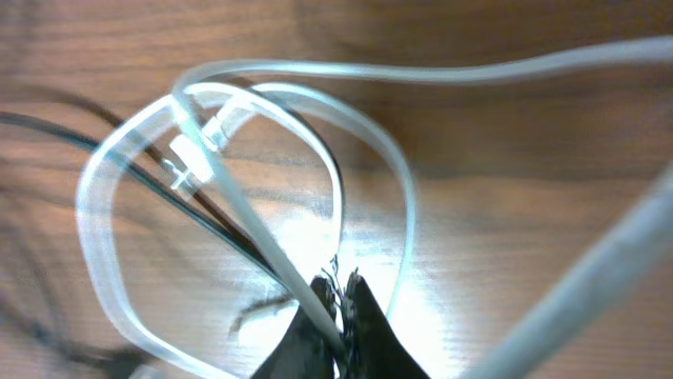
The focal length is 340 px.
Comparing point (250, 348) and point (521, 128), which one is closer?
point (521, 128)

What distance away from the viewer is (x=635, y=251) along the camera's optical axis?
122 mm

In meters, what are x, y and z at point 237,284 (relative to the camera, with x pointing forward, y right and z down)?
(0.149, -0.042, 0.042)

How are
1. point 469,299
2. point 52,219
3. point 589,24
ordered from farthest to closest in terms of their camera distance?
point 52,219
point 469,299
point 589,24

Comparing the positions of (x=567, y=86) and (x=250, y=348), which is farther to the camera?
(x=250, y=348)

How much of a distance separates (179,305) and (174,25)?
0.120 m

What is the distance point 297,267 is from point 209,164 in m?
0.056

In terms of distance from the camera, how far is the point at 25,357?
17.5cm

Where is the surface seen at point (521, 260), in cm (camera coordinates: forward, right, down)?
(12.9, 7.1, 2.8)

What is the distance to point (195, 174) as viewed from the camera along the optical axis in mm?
143

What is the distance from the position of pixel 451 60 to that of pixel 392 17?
2.6cm

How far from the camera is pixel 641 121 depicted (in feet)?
0.376

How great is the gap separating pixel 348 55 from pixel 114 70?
0.321 ft

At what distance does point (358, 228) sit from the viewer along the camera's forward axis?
136mm

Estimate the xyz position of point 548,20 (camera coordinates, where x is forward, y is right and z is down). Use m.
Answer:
(0.114, 0.072, -0.056)

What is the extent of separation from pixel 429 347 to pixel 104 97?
6.77 inches

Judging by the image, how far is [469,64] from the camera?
0.120m

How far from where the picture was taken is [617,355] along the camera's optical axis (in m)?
0.129

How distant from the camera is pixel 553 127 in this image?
11.9 centimetres

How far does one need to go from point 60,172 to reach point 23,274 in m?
0.059

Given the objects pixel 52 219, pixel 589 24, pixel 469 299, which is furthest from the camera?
pixel 52 219

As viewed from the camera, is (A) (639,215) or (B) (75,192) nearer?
(A) (639,215)

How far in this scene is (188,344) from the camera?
0.159m
